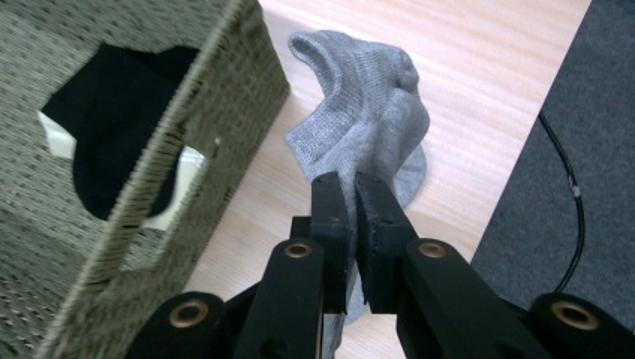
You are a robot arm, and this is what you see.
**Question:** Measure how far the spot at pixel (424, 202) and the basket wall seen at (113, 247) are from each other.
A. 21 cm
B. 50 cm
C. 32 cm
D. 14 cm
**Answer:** A. 21 cm

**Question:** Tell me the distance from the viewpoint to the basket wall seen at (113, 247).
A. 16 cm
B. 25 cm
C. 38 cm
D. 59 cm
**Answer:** A. 16 cm

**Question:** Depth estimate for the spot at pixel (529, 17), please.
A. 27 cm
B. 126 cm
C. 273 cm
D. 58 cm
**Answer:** A. 27 cm

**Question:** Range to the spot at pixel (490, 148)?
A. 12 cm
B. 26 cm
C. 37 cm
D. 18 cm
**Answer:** B. 26 cm

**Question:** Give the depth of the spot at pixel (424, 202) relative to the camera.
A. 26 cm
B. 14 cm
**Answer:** A. 26 cm

